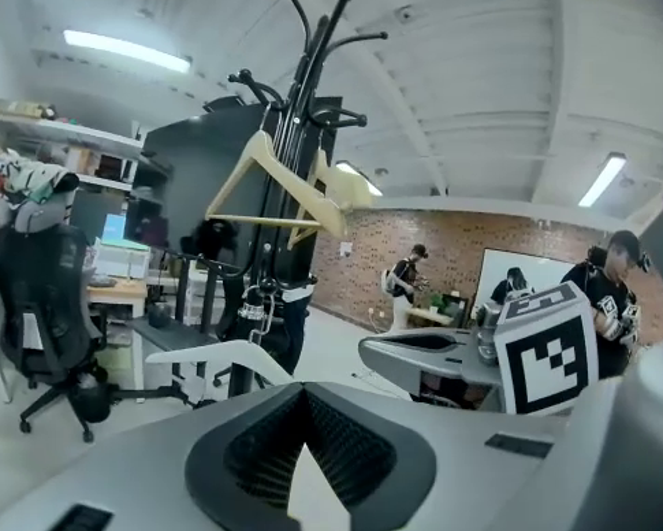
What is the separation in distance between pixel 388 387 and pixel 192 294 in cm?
208.7

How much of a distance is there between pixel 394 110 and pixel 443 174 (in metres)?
1.750

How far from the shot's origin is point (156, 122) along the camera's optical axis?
1.838 metres

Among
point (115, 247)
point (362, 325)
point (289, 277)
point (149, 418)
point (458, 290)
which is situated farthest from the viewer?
point (362, 325)

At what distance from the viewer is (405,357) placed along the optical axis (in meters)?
0.149

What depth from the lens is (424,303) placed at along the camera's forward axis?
132.94 inches

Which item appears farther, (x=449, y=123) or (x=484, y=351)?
(x=449, y=123)

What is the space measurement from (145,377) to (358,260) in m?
3.820

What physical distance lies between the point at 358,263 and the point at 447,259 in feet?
5.463

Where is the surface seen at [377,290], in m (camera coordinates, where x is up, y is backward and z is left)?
(-0.472, -3.883, -0.881)

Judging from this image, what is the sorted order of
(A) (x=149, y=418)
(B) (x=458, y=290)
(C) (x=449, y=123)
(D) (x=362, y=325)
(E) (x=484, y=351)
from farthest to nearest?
(D) (x=362, y=325) > (B) (x=458, y=290) > (C) (x=449, y=123) > (A) (x=149, y=418) > (E) (x=484, y=351)

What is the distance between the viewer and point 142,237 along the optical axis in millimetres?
812

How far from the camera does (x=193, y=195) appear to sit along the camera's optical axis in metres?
0.724

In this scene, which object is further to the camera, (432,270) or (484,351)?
(432,270)

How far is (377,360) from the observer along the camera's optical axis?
163 millimetres

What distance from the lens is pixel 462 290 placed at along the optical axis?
305.9cm

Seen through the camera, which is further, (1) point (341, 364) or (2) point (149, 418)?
(1) point (341, 364)

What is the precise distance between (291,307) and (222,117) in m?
1.352

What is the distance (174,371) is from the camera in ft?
3.002

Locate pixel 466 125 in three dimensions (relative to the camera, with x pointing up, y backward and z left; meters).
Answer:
(1.565, -1.916, -1.547)

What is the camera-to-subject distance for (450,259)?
323.4 centimetres

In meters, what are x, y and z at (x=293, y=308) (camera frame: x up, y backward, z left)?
(-0.349, -1.626, 0.307)

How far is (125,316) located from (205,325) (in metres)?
1.166
